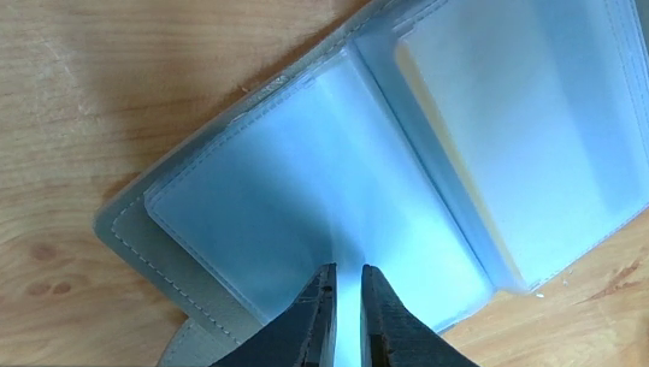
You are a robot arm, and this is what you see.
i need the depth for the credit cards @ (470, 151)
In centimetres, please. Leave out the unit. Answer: 13.2
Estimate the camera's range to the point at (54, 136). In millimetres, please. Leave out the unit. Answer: 121
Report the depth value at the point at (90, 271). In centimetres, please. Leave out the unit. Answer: 13.5
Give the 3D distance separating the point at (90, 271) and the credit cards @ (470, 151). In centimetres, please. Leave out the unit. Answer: 10.2
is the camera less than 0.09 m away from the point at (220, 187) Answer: no
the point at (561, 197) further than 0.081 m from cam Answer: yes
